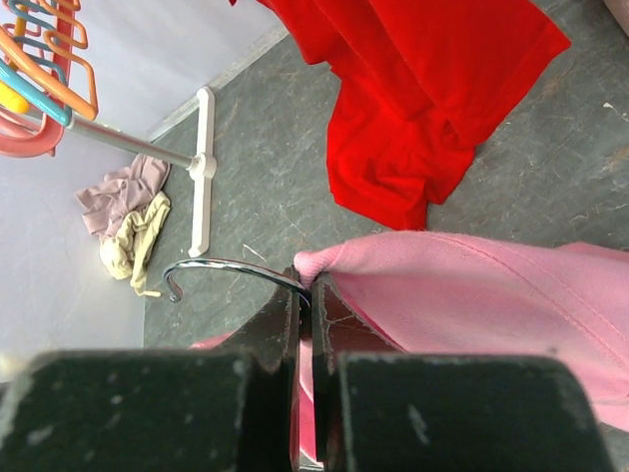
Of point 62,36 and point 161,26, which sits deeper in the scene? Point 161,26.
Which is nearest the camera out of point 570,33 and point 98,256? Point 570,33.
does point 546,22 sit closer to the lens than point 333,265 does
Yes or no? No.
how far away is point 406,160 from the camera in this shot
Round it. 0.48 metres.
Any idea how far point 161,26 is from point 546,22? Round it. 0.65 metres.
